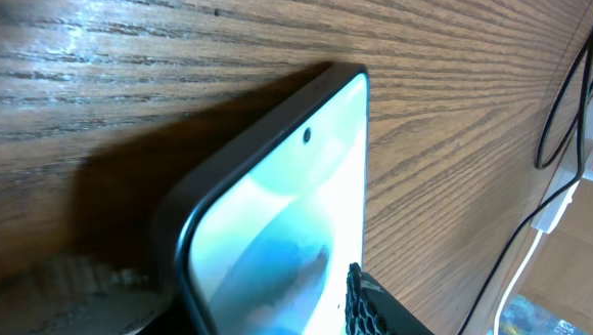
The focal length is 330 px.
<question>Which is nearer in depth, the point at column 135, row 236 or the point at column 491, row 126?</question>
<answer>The point at column 135, row 236</answer>
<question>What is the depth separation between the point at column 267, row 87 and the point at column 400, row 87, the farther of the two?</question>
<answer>41 millimeters</answer>
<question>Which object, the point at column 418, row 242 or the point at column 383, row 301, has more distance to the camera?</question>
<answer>The point at column 418, row 242</answer>
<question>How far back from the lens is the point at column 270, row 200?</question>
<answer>73 millimeters</answer>
